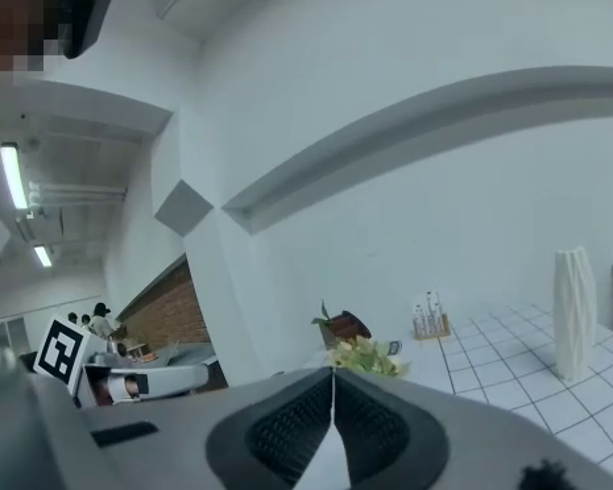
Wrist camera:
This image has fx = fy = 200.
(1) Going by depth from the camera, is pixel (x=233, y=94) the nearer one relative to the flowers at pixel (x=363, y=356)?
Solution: Nope
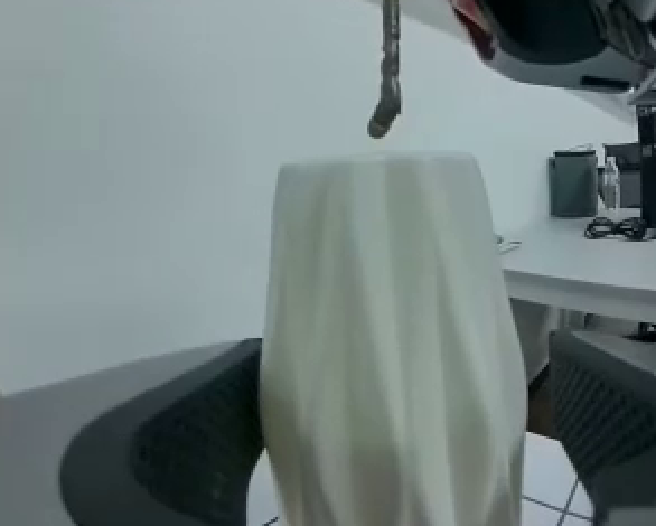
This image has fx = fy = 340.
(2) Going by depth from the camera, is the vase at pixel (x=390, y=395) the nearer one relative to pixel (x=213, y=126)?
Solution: Yep
